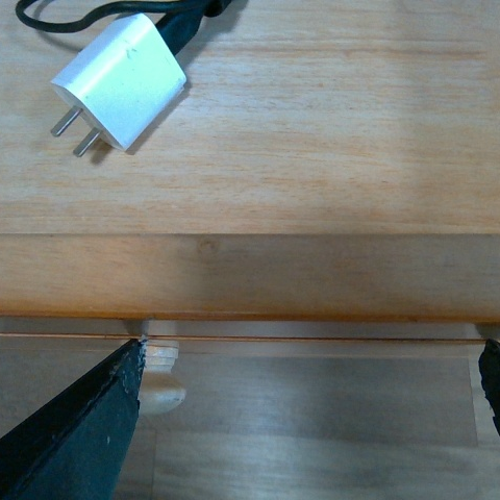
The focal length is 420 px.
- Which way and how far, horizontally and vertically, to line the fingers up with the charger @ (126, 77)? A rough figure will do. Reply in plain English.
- 65mm left and 49mm up, then it's aligned.
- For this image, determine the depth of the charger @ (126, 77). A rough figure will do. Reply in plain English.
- The charger @ (126, 77) sits about 164mm away.
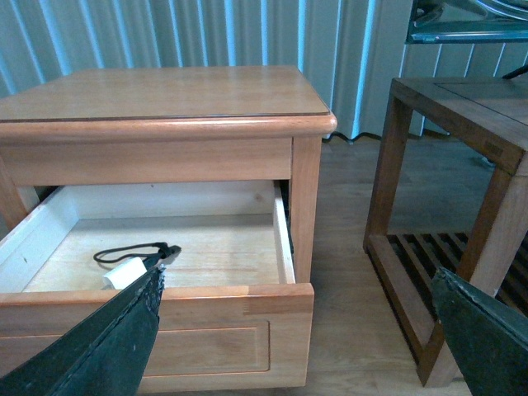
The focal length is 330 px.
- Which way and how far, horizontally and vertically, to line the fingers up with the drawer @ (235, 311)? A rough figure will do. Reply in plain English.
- 34mm left and 160mm down, then it's aligned.
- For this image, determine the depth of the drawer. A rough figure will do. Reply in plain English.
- The drawer sits about 291mm away.
